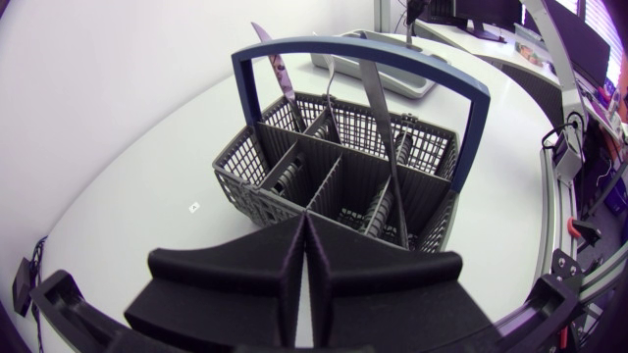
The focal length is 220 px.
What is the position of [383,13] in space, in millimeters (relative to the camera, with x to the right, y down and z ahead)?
(345, -647, 780)

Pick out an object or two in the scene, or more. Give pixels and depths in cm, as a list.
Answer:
- basket (344, 186): 23.6 cm

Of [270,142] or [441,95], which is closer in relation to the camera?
[270,142]

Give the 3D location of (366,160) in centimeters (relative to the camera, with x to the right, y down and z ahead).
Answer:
(5.6, 0.0, 19.5)

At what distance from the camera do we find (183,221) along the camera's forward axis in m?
0.308

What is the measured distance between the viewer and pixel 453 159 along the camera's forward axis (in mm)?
183

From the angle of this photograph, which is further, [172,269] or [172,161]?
[172,161]

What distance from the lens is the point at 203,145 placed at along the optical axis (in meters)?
0.431

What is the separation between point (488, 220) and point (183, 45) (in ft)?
2.625

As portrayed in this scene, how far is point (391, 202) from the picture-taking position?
189 mm

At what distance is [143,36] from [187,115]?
26.9 centimetres

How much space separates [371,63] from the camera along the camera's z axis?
0.478ft

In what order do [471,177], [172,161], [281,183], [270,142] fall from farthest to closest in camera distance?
[172,161] → [471,177] → [270,142] → [281,183]

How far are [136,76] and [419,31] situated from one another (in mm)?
1440

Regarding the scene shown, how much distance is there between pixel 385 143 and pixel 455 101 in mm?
403

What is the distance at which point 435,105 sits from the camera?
0.424m

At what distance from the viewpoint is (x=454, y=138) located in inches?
7.65

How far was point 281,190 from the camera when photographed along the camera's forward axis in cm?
22.0
